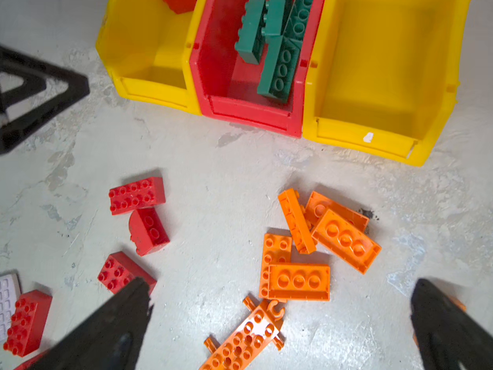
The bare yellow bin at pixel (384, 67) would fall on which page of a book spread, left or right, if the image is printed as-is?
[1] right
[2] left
1
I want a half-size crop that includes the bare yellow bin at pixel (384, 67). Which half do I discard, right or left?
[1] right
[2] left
2
